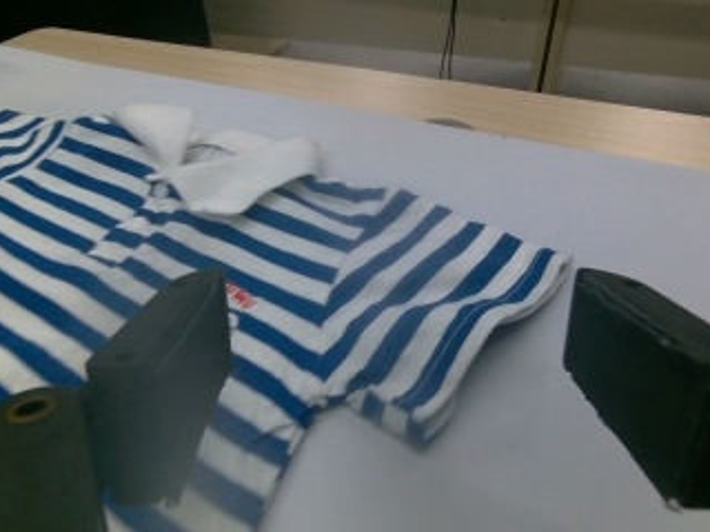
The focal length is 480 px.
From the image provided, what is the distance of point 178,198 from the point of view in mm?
255

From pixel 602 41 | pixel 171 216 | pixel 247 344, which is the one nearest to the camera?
pixel 247 344

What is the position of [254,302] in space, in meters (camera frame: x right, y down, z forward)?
(-0.043, 0.016, 0.208)

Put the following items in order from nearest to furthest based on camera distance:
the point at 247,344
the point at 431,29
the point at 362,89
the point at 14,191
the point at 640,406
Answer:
1. the point at 640,406
2. the point at 247,344
3. the point at 14,191
4. the point at 362,89
5. the point at 431,29

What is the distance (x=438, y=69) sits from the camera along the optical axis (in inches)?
54.16

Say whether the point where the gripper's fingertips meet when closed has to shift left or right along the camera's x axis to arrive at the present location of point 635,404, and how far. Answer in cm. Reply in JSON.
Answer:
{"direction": "right", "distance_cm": 3.6}

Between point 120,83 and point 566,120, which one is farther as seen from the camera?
point 120,83

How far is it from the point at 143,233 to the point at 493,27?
4.119 ft

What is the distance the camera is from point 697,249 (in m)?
0.206

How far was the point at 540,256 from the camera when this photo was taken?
0.683 ft

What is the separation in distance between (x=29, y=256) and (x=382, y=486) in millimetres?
211

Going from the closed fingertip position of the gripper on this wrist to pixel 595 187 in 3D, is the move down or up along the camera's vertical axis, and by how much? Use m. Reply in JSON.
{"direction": "up", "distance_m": 0.046}

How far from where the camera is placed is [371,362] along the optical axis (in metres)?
0.175

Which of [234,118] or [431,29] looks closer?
[234,118]

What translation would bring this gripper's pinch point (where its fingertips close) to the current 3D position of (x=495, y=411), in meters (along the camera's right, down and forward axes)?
(0.039, 0.043, 0.052)

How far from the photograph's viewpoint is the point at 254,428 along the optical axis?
166 mm

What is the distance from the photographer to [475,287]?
0.664 ft

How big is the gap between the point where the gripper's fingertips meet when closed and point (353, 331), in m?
0.079

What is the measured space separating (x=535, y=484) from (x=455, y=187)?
151mm

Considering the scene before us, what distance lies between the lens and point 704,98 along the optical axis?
1254 mm

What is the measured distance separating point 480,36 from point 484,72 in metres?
0.100

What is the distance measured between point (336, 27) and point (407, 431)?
145.8cm

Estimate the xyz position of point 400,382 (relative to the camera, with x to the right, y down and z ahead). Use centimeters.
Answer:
(1.6, 4.0, 16.7)

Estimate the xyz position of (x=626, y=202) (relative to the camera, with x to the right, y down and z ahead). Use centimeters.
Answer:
(13.1, -3.0, 23.1)

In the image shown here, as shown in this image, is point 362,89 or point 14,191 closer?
point 14,191

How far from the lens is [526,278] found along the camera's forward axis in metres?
0.199

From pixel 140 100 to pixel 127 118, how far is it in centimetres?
9.0
